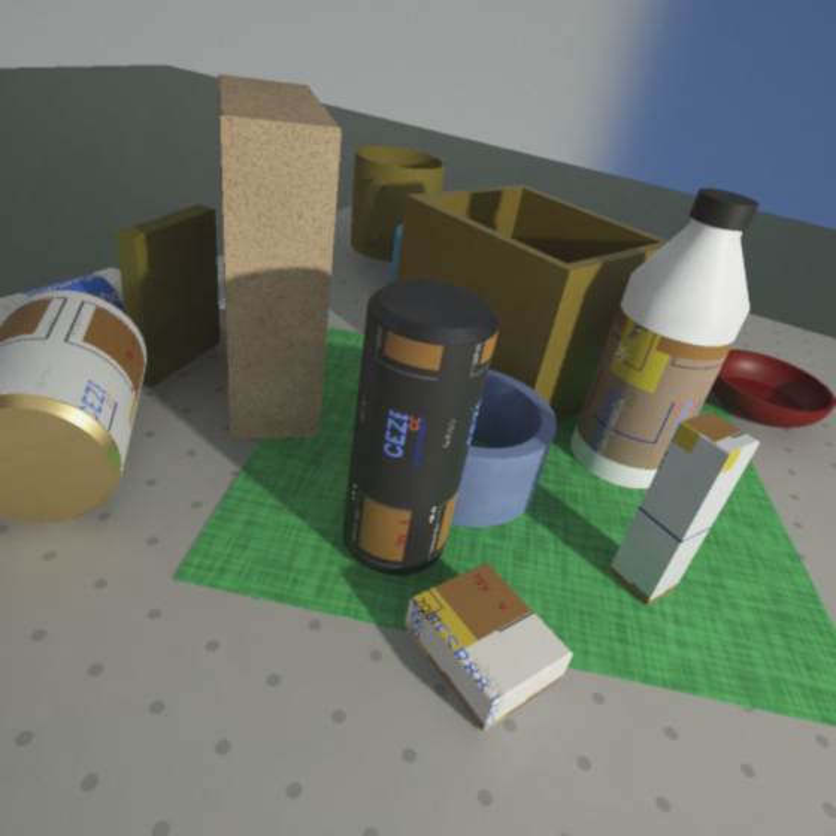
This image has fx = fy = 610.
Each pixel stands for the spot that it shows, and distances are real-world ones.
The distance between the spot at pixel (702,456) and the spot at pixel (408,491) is 127mm.
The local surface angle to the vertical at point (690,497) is 0°.
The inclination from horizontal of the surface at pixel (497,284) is 90°.
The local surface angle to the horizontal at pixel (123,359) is 60°.
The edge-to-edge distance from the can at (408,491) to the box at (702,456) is 87mm.
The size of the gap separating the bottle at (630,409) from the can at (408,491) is 120mm.
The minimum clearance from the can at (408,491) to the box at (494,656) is 20mm.
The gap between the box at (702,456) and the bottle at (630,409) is 61mm.
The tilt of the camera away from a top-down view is 56°.
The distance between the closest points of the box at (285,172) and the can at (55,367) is 46mm.
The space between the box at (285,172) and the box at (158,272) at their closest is 4mm.
